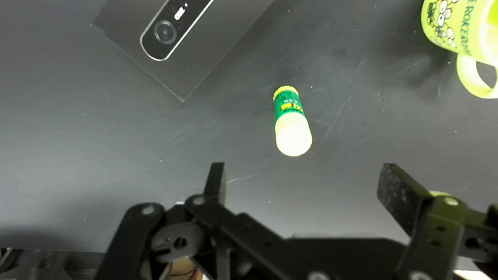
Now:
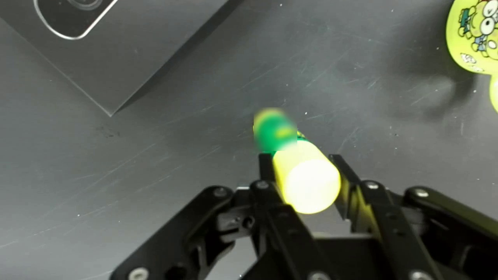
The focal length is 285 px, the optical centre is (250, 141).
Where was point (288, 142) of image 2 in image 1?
[289, 113]
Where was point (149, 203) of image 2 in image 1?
[205, 152]
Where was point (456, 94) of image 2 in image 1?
[432, 66]
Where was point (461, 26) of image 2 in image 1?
[428, 16]
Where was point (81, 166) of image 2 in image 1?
[161, 129]
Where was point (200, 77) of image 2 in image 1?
[234, 66]
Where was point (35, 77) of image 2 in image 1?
[130, 73]
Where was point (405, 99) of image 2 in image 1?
[389, 72]
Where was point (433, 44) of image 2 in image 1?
[411, 28]
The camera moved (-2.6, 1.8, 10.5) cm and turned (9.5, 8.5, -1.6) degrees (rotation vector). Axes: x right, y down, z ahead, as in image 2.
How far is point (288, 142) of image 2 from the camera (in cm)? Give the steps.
In image 1: (289, 113)
Lens distortion: small
Without the rotation = (289, 113) rotated by (-9.5, -8.5, 1.6) degrees = (246, 161)
Disparity in x = 246 - 288 = -42 px
Pixels from centre = 246 - 250 = -4 px
Depth = (focal length × move right - pixels from centre × move ahead) / disparity = (285 × (-2.6) - (-4) × 10.5) / (-42) = (-741 - (-42)) / (-42) = -699 / (-42) = 16.6 cm
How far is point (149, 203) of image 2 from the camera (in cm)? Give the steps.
In image 1: (205, 152)
Lens distortion: small
Without the rotation = (205, 152) rotated by (-9.5, -8.5, 1.6) degrees = (158, 199)
Disparity in x = 158 - 149 = 9 px, too small to triangulate
Depth ≈ 26.5 cm
